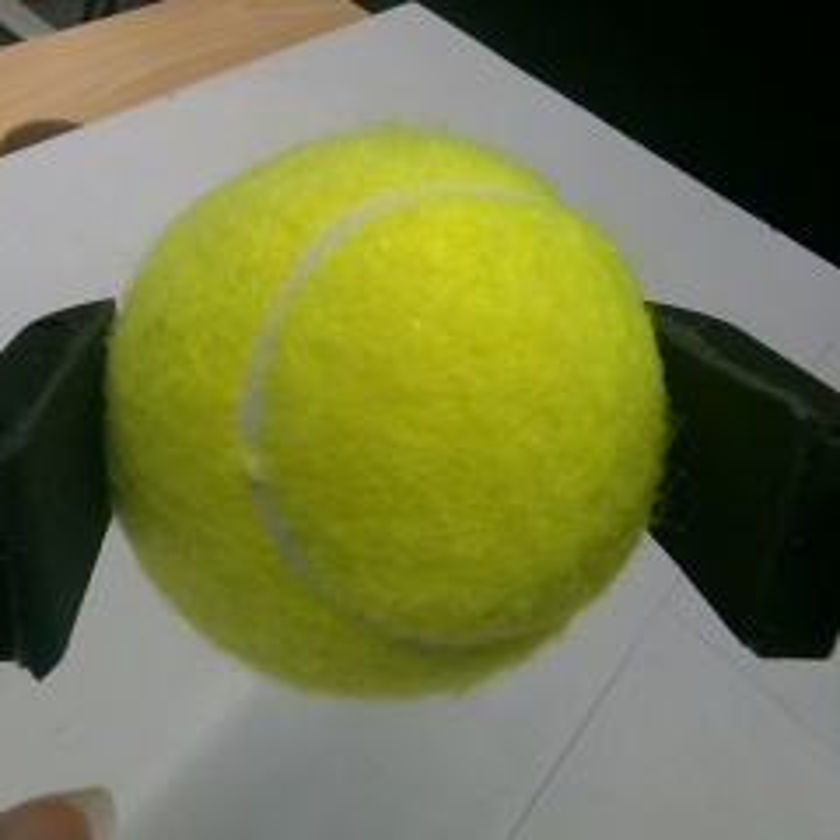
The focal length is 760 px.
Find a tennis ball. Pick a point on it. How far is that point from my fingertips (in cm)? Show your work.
Where the fingertips would meet: at (355, 387), depth ≈ 10.8 cm
Tennis ball: at (386, 404), depth ≈ 7.9 cm
Forward = object depth - fingertip depth = 7.9 - 10.8 = -2.9 cm
Right of the fingertips ≈ 0.2 cm
Down from the fingertips ≈ 0.3 cm
Distance = √(forward² + right² + down²) = √((-2.9)² + 0.2² + 0.3²) = 2.9 cm
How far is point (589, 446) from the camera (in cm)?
8.4
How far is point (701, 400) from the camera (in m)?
0.093
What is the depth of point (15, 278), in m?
0.277
